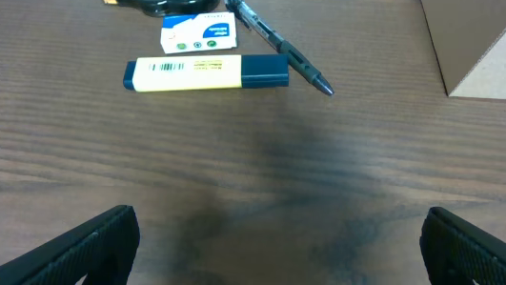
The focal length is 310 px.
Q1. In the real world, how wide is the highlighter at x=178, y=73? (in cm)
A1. That'd be about 2.5cm.

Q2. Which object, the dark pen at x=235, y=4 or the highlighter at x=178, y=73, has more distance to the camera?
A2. The more distant is the dark pen.

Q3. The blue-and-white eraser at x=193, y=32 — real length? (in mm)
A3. Maybe 56mm.

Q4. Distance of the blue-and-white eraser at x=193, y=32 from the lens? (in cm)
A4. The blue-and-white eraser at x=193, y=32 sits about 23.3cm away.

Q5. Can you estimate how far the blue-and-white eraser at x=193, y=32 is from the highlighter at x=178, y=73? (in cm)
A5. About 3.8cm apart.

